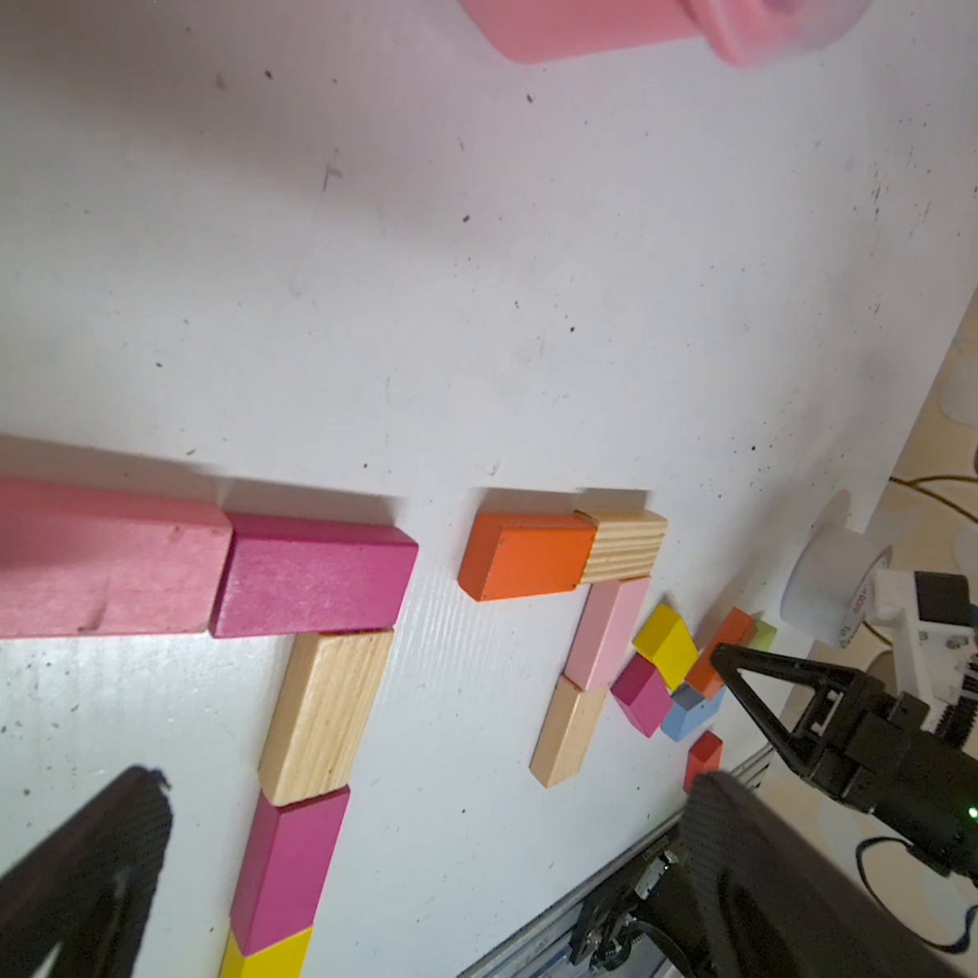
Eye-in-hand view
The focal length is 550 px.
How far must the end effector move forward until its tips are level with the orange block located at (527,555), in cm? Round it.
12

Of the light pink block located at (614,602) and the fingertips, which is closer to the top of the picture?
The light pink block located at (614,602).

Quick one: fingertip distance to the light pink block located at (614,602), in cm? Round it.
20

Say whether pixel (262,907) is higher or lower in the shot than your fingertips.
Lower.

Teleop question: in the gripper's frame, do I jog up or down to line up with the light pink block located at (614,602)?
down

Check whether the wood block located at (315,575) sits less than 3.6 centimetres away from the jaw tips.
No.

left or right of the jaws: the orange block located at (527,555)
right

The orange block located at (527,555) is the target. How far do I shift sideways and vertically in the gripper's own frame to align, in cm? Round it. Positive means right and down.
[4, 3]

